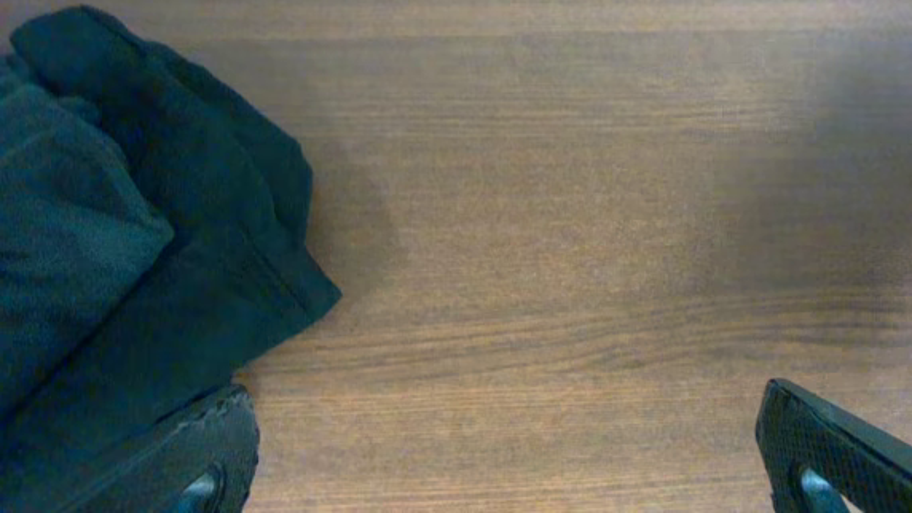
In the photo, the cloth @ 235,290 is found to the left of the gripper.
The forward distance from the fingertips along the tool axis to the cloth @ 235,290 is 5.7 inches.
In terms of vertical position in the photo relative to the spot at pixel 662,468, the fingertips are further up.
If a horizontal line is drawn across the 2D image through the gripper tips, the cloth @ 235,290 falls above it.
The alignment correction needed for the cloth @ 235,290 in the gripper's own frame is 5.4 inches to the left and 2.7 inches down.
